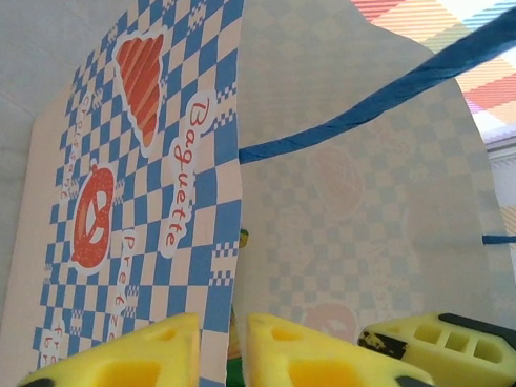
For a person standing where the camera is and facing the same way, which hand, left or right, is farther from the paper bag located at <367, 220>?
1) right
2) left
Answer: 2
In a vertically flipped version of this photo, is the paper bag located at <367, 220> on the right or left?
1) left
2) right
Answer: 2
